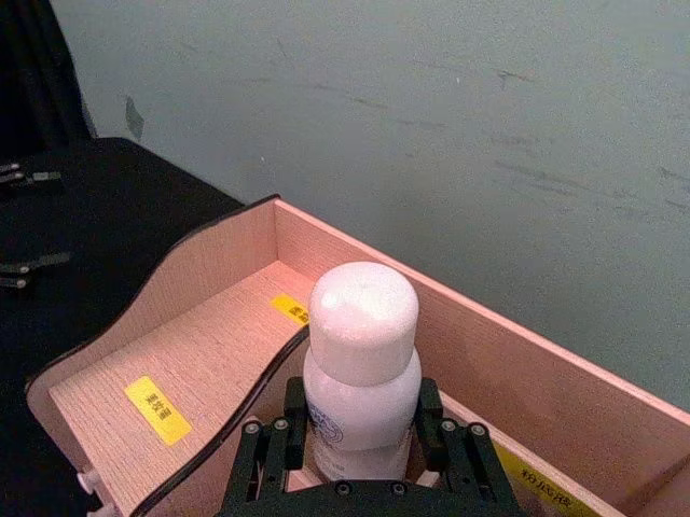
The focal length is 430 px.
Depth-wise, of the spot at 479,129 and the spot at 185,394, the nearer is the spot at 185,394.
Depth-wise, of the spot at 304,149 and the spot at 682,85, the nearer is the spot at 682,85.
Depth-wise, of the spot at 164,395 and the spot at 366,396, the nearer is the spot at 366,396.
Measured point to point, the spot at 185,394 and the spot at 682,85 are 31.7 cm apart.
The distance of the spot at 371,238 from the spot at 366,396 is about 31.6 cm.
